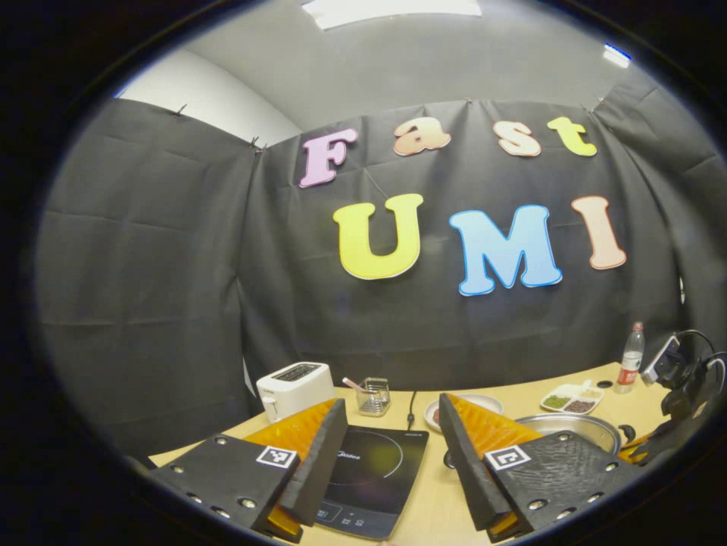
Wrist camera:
The spot at (347,139) sits 104.8 cm from the camera.
In this photo, of the spot at (413,444) and the spot at (444,292), the more distant one is the spot at (444,292).
The camera sees the spot at (347,453) at a depth of 35.6 cm.
The spot at (410,221) appears at a camera distance of 84.6 cm.
Depth-wise, of the spot at (394,159) and the spot at (478,307), the nearer is the spot at (478,307).
